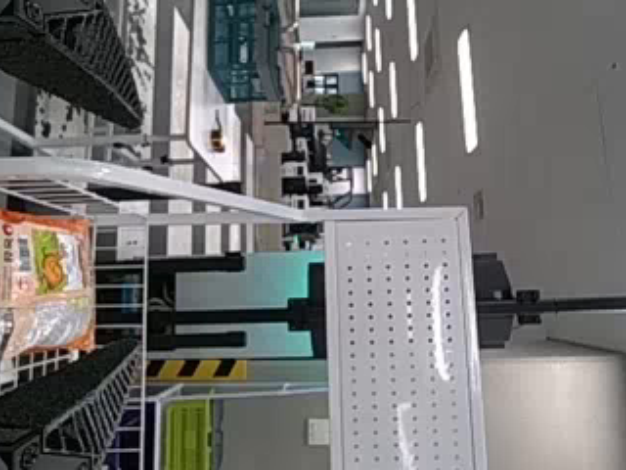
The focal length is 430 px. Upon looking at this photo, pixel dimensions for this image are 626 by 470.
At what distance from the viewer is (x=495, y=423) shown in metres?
2.058

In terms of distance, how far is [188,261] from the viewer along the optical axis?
1051 millimetres

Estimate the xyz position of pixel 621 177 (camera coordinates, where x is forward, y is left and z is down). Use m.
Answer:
(2.080, -1.518, -0.285)

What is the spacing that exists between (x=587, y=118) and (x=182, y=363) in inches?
101.28

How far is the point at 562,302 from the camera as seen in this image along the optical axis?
139.1 cm

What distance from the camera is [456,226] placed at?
0.562m

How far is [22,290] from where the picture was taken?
38.5 cm

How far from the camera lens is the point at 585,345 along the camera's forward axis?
2355 millimetres

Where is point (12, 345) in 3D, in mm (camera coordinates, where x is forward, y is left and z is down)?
(380, 273, 101)

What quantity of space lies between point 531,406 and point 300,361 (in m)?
1.148

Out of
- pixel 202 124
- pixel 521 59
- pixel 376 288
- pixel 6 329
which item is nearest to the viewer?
pixel 6 329

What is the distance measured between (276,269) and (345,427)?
153.5cm

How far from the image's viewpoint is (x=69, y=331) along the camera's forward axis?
474 mm

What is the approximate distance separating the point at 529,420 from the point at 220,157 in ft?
6.254

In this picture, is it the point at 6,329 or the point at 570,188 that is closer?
the point at 6,329

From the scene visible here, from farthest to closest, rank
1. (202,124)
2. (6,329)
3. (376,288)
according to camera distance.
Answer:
(202,124) > (376,288) > (6,329)

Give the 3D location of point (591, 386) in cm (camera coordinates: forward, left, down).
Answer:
(205.3, -135.4, 73.7)

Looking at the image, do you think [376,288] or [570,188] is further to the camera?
[570,188]

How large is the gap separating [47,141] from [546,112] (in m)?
2.849

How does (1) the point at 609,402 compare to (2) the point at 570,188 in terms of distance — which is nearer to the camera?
(1) the point at 609,402

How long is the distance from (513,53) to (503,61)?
0.149 m

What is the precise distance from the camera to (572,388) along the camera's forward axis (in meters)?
2.056

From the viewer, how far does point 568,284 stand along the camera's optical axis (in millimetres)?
2551
